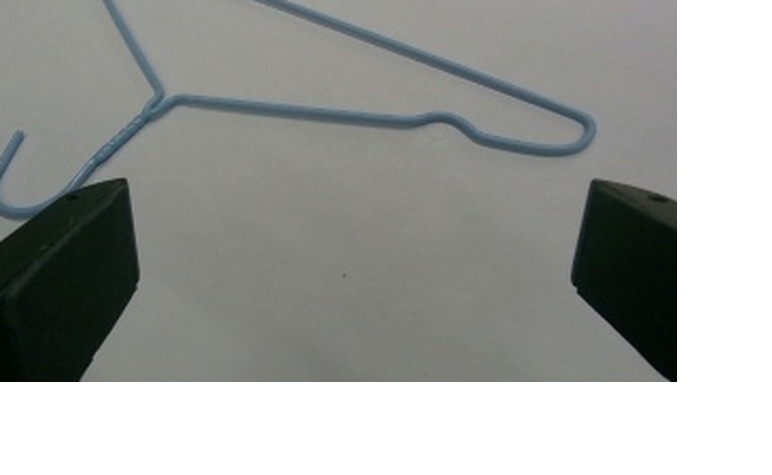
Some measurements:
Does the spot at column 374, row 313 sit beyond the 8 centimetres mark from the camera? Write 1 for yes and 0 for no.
1
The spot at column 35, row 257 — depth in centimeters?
6.2
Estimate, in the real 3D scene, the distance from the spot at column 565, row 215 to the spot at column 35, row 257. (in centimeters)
20.2
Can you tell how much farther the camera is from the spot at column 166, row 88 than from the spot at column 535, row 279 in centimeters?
6.6
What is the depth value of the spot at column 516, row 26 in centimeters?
27.8
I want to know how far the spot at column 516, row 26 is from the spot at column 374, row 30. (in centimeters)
8.4
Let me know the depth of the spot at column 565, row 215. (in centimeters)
20.7
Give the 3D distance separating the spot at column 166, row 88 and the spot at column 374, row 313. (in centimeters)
17.1
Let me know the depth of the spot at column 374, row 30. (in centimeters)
27.9
